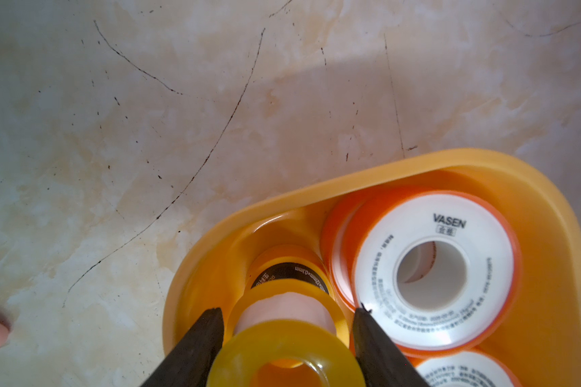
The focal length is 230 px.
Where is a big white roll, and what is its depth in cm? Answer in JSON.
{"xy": [380, 266], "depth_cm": 10.0}
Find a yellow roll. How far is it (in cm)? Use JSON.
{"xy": [282, 338], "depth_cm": 6.7}
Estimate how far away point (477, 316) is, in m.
0.10
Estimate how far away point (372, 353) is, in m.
0.07
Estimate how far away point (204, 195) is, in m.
0.14
